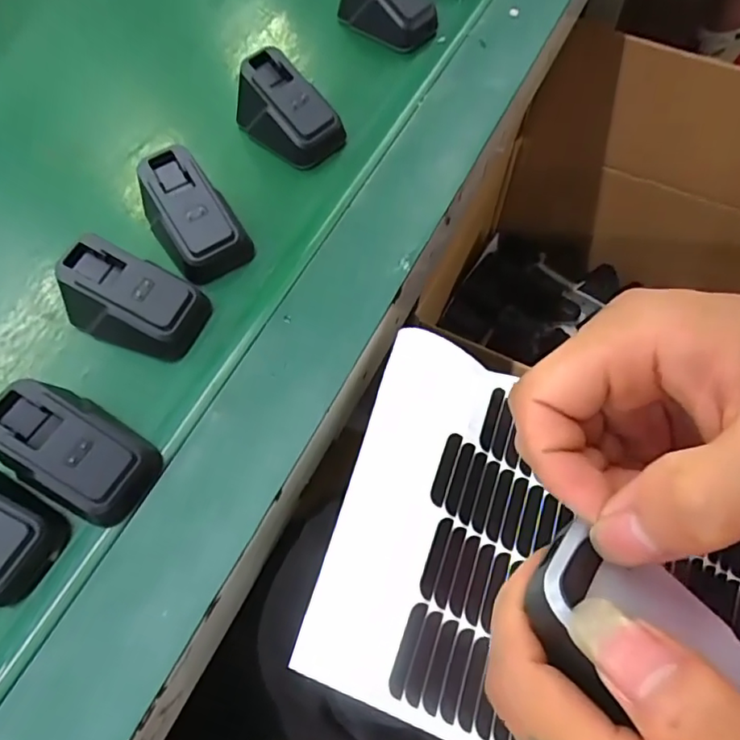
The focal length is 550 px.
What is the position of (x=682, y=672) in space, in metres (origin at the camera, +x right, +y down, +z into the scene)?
(0.071, 0.069, 0.125)

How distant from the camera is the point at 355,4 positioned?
1.275ft

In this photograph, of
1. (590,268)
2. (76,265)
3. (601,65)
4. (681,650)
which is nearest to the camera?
(681,650)

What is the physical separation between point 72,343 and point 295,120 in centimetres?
18.1

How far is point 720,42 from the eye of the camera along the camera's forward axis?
47.92 inches

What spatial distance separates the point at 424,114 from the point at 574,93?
453 millimetres

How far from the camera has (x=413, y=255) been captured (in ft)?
1.013

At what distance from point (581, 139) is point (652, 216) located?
16.5 centimetres

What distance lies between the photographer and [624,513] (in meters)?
0.148

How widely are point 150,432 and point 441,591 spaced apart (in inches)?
6.21

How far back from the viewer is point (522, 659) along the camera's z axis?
0.147 metres

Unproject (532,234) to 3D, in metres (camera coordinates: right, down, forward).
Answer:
(0.268, -0.223, 0.915)

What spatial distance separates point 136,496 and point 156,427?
0.119 ft

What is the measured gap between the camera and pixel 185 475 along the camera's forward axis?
0.839 ft

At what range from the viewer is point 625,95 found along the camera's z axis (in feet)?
2.213

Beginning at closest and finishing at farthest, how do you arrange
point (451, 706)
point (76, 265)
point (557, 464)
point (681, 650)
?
1. point (681, 650)
2. point (557, 464)
3. point (451, 706)
4. point (76, 265)

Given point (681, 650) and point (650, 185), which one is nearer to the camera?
point (681, 650)

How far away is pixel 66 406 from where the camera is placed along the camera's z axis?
0.792 ft

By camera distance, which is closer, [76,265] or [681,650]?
[681,650]

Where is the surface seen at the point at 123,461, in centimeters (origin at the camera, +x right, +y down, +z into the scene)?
(-10.9, 4.0, 24.4)

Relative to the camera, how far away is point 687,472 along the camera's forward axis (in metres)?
0.137

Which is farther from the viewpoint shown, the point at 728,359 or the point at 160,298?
the point at 160,298

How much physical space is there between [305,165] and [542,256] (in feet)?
2.284
